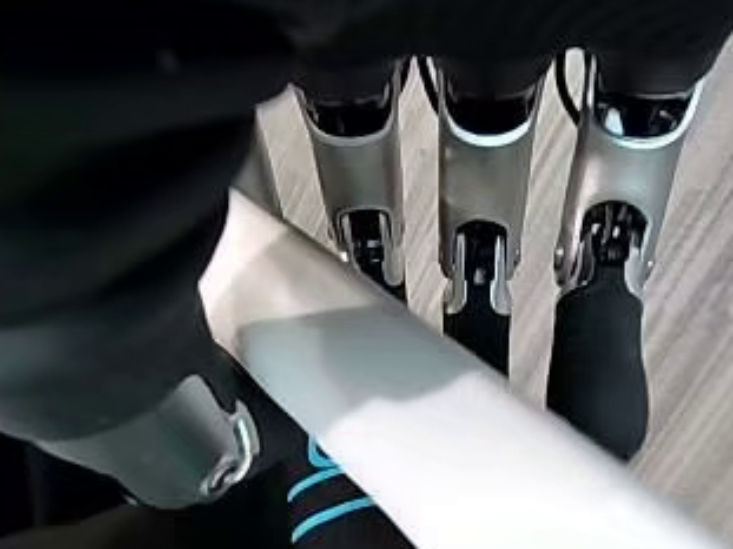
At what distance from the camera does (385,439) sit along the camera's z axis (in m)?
0.098

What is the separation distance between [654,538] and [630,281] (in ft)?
0.217

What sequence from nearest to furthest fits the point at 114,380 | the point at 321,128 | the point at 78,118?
1. the point at 78,118
2. the point at 114,380
3. the point at 321,128

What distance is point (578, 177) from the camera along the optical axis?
13.3cm

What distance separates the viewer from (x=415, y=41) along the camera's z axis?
86 mm

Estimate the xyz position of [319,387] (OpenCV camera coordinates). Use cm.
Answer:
(-0.7, 1.6, 10.7)

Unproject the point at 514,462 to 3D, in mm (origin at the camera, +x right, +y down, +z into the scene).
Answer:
(18, 23, 87)

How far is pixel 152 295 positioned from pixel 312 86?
0.053 metres

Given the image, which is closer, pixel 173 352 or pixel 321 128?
pixel 173 352

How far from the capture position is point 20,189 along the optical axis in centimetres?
6.1

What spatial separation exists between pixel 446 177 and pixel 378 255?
20 mm

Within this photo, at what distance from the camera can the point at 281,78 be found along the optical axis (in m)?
0.070

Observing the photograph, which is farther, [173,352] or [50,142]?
[173,352]

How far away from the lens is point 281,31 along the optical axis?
0.068 m

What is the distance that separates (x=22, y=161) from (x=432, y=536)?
0.193 ft

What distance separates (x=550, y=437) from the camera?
0.087 metres

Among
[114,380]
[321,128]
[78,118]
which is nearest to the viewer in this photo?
[78,118]

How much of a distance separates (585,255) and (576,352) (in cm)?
1.8

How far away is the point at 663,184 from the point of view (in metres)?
0.127

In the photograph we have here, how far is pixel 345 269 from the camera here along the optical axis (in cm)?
11.7

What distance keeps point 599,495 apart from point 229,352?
63 mm

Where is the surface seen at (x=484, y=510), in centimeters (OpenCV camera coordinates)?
(1.4, 2.8, 8.5)
